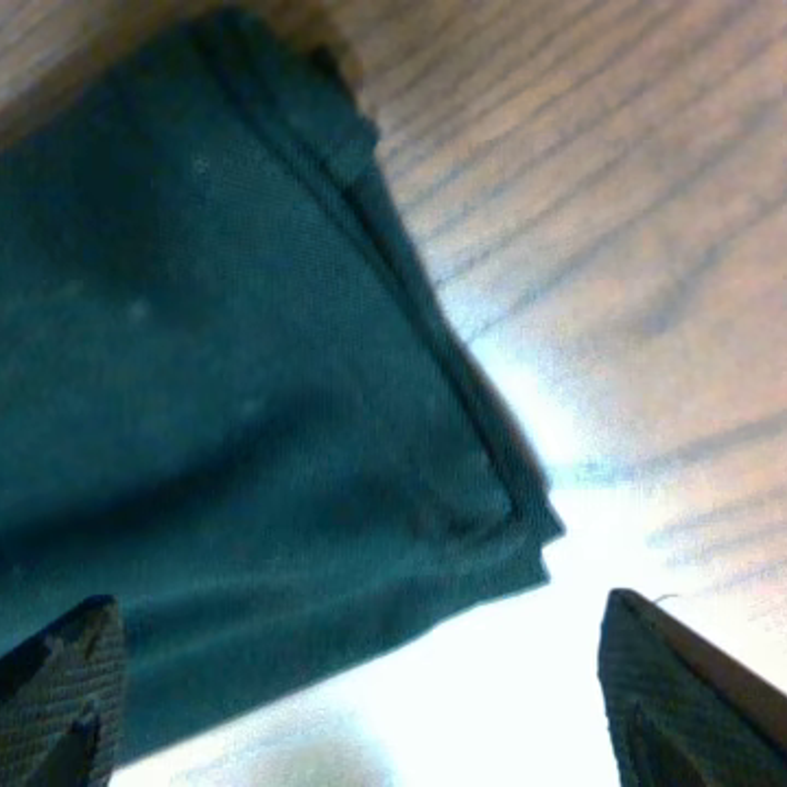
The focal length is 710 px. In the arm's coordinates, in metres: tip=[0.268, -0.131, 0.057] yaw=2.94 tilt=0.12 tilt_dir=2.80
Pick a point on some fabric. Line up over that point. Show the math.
Fabric: at (127, 394)
Where the gripper would land: (321, 409)
Gap right in the picture ≈ -0.042 m
Gap up in the picture ≈ 0.006 m
Picture right, in the arm's axes = (cos(yaw), sin(yaw)) = (cos(2.94), sin(2.94)) = (-0.980, 0.200)
Picture up, in the arm's axes = (-sin(yaw), cos(yaw)) = (-0.200, -0.980)
Move = gap right · picture right + gap up · picture up = -0.042 · (-0.980, 0.200) + 0.006 · (-0.200, -0.980) = (0.040, -0.014) m
New position = tip + move = (0.268, -0.131) + (0.040, -0.014) = (0.308, -0.145) m
Distance to move = √(0.040² + (-0.014)²) = 0.042 m
Lined up before the move (within 0.02 m)? 0.042 ≥ 0.02, so no
